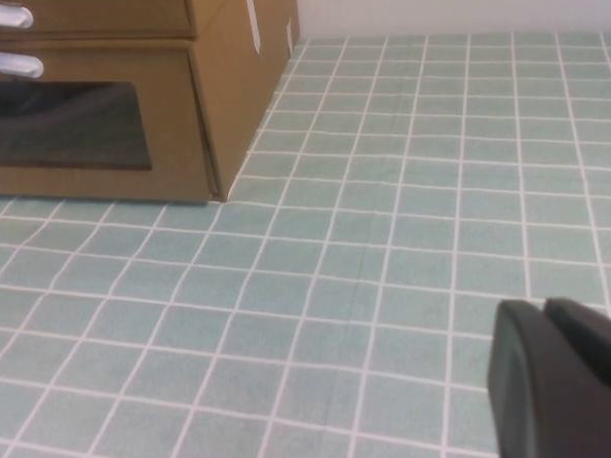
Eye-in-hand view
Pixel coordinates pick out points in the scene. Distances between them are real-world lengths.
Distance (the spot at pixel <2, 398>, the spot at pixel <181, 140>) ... 22.6 centimeters
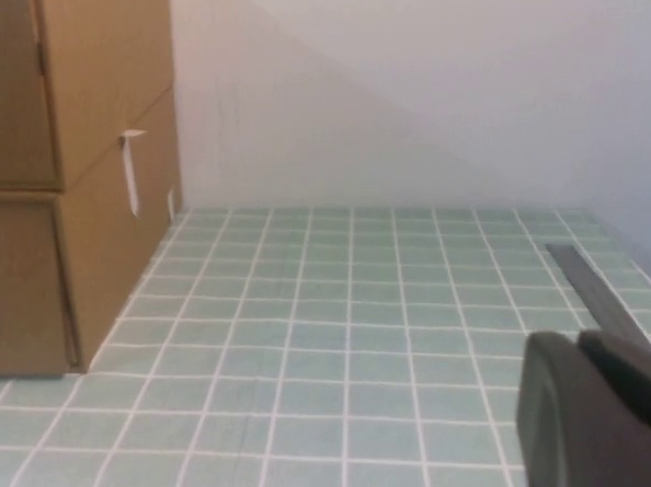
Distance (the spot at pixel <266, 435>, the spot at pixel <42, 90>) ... 25.7 centimeters
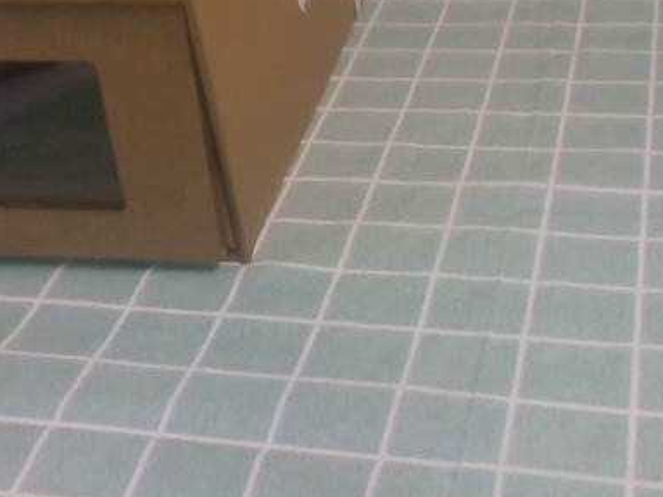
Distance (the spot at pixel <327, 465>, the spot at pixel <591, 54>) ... 38.6 centimeters
